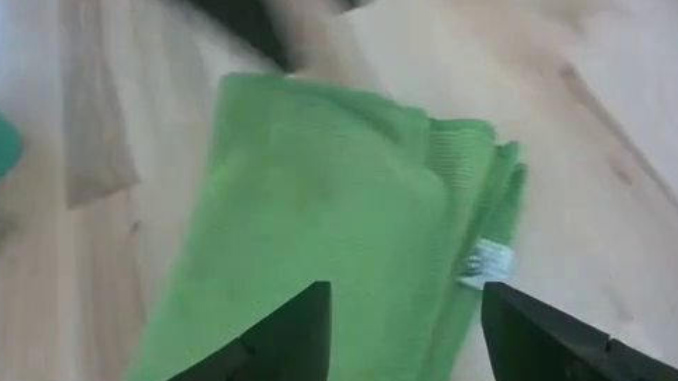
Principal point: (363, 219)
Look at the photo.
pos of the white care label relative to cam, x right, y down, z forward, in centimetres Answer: (5.2, 1.8, 18.6)
